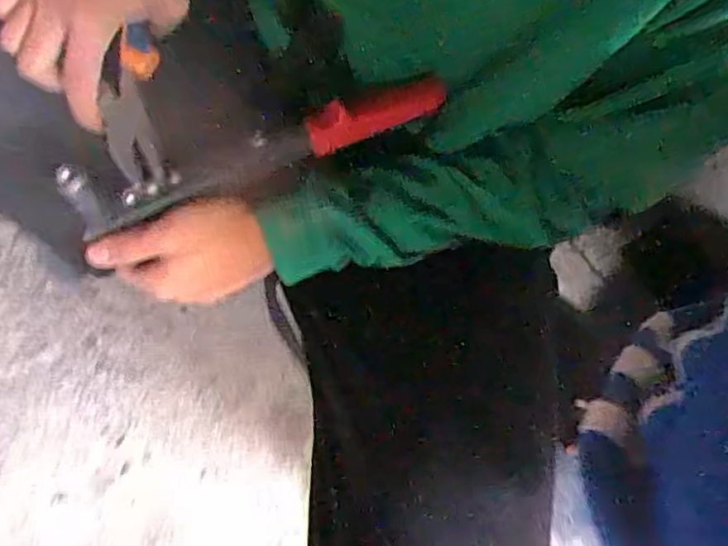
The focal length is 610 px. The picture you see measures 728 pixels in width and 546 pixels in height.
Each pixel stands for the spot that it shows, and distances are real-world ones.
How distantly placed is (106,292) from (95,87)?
451 millimetres

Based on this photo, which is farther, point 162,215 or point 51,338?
point 51,338

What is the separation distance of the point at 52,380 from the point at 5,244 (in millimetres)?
189

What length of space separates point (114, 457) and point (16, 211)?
333 mm

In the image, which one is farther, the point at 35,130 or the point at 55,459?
the point at 55,459

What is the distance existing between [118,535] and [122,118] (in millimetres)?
528

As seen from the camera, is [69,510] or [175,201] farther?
[69,510]

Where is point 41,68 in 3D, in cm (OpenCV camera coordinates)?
(-20.6, -13.1, 39.2)

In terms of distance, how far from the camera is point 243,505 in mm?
719

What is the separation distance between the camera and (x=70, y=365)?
0.76 m

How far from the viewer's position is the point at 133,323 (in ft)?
2.55

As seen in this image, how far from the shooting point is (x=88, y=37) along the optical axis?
389 millimetres

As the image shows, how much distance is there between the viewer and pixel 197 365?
2.514ft

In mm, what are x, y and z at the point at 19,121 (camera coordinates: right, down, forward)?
(-293, -129, 523)

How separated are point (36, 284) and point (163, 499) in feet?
1.04

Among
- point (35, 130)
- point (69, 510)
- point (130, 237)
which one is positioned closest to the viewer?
point (130, 237)

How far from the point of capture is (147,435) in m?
0.74

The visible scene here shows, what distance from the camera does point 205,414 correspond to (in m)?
0.75

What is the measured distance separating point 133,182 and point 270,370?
41.7cm

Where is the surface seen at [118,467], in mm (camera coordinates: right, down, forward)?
(-291, 231, 729)

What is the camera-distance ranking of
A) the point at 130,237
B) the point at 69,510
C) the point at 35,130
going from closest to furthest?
the point at 130,237, the point at 35,130, the point at 69,510

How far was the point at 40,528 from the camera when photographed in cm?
70.7

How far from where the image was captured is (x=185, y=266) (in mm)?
408
